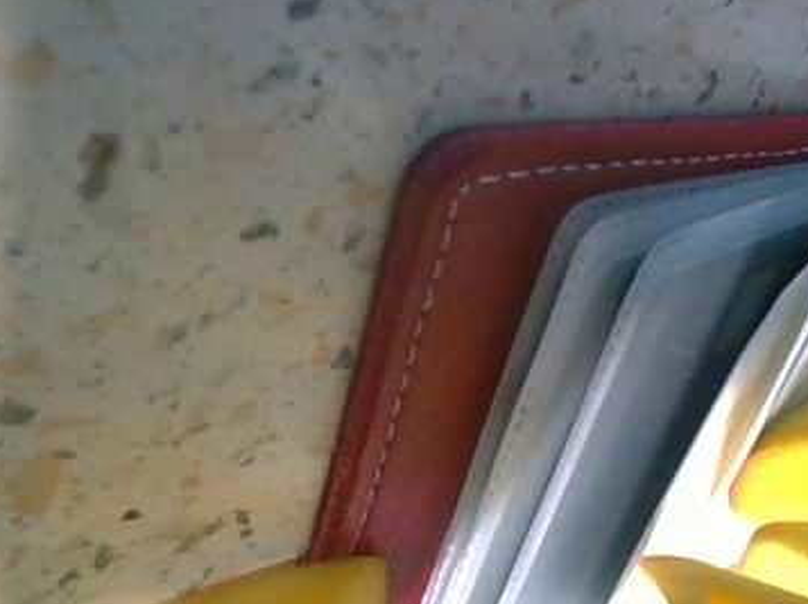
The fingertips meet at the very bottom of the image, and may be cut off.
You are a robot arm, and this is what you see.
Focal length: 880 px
[request] What is the distance that the fingertips are from the card holder located at (451, 324)?
A. 2.3 cm B. 3.7 cm
[reply] B.
